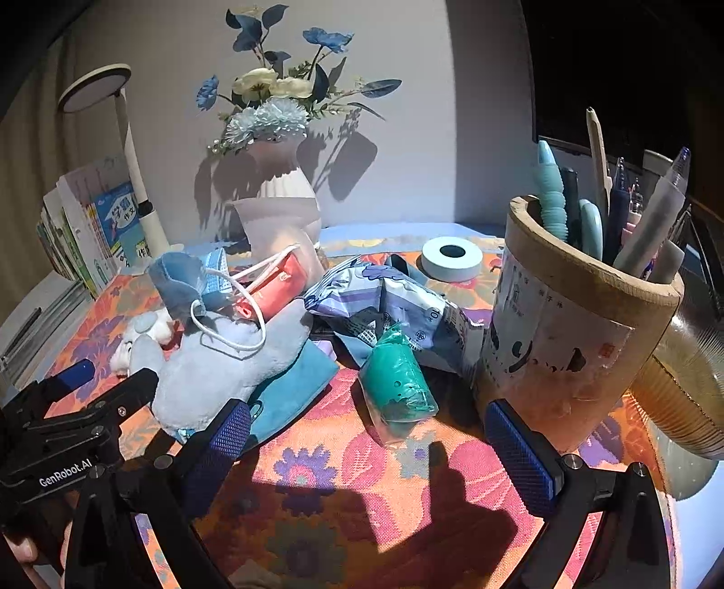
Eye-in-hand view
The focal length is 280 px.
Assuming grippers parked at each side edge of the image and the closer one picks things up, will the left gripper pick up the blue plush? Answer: yes
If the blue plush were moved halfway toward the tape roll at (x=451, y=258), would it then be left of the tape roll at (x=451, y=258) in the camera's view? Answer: yes
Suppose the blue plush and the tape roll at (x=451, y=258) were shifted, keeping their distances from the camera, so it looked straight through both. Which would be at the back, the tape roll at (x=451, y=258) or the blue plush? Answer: the tape roll
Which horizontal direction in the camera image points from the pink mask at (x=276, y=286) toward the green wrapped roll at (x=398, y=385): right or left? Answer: right
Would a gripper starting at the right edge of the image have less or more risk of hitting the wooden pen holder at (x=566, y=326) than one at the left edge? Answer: more
